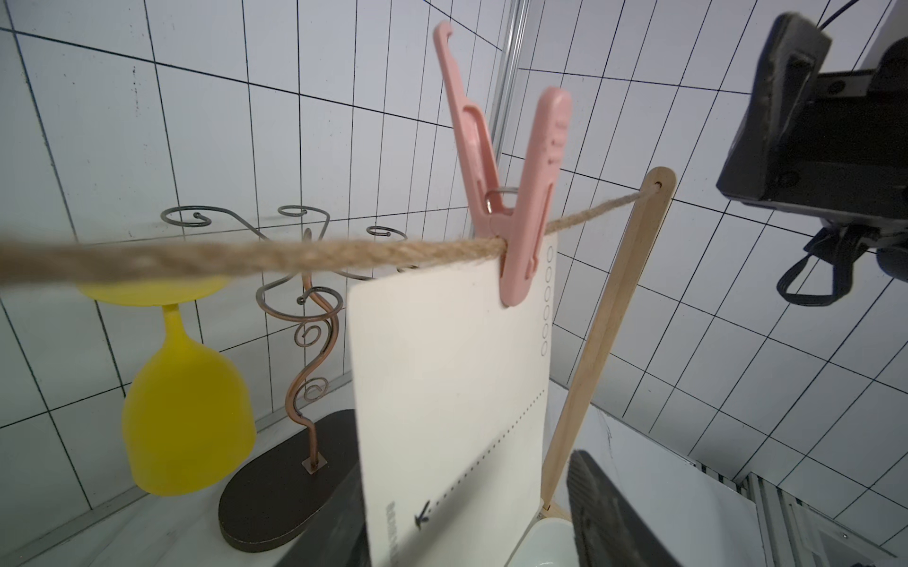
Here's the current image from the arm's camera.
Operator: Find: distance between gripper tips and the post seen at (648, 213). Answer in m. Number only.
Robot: 0.288
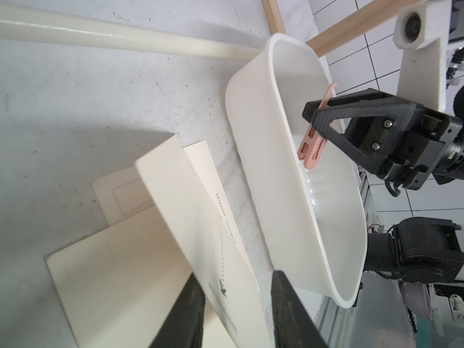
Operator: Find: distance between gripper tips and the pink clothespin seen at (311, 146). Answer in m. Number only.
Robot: 0.158
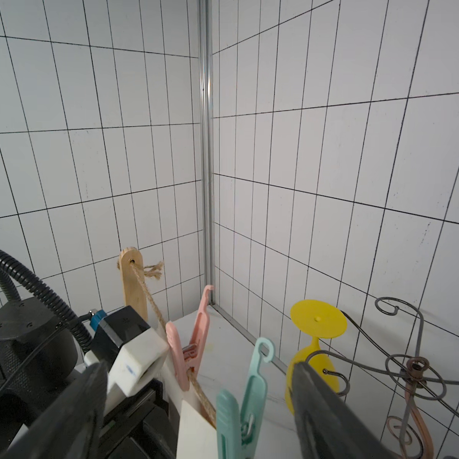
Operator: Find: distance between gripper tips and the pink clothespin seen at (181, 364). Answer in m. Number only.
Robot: 0.106
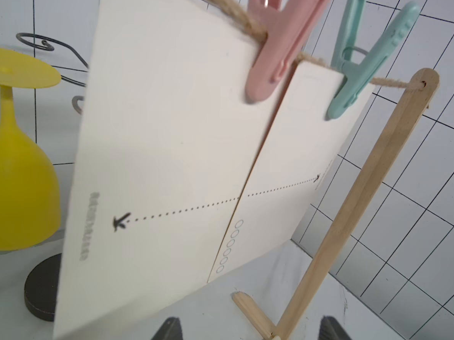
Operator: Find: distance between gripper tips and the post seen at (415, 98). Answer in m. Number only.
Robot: 0.291
